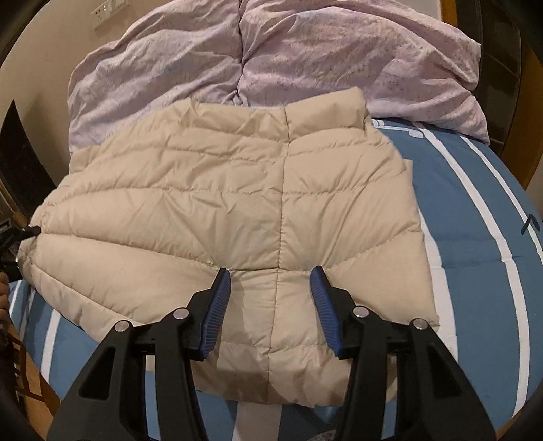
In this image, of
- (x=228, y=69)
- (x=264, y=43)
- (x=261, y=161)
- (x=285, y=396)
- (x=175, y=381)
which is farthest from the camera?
(x=228, y=69)

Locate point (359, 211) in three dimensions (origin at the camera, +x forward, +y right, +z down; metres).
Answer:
(0.131, 0.060, -0.006)

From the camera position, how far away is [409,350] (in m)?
0.053

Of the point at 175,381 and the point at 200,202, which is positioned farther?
the point at 200,202

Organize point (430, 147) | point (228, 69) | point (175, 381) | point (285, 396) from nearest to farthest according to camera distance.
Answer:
point (175, 381), point (285, 396), point (430, 147), point (228, 69)

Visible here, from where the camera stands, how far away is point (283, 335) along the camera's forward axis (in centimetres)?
10.5

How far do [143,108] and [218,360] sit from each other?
534mm

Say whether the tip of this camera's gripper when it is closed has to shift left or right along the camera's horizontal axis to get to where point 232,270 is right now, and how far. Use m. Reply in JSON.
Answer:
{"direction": "left", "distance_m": 0.026}

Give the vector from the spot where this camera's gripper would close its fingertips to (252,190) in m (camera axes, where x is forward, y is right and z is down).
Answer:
(0.025, -0.015, -0.059)

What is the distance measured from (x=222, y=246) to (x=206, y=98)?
367mm

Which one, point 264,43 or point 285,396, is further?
point 264,43

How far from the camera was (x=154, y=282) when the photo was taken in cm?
11.3

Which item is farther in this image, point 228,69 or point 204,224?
point 228,69

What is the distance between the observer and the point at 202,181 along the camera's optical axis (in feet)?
0.507

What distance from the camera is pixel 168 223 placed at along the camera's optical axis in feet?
0.440

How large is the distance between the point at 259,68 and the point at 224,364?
1.494ft

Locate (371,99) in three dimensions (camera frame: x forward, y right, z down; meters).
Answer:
(0.309, 0.188, -0.226)

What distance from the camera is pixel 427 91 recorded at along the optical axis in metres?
0.251

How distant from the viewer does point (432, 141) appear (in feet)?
0.878

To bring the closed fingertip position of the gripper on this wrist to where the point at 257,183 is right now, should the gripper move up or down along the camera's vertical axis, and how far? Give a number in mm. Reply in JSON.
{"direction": "up", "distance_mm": 65}

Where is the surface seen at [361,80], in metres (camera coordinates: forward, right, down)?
(0.291, 0.165, -0.254)

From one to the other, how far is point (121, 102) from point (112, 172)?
15.66 inches

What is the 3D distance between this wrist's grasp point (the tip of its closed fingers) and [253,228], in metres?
0.036

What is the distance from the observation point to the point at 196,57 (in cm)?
31.8

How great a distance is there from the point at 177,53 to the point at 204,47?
61 mm

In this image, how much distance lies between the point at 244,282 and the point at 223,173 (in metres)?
0.086

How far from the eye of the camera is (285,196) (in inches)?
5.94
